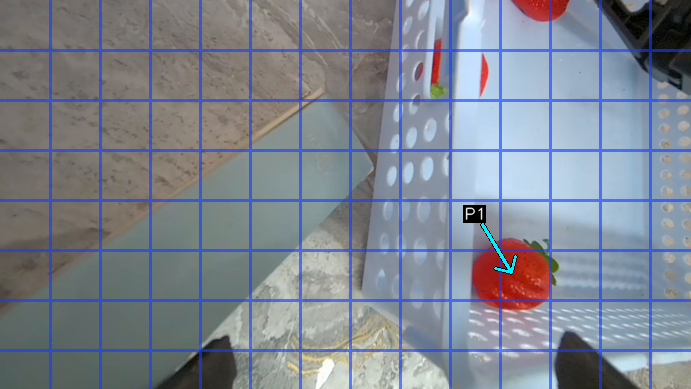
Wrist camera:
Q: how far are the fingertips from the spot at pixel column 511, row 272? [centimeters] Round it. About 11 cm straight-line.
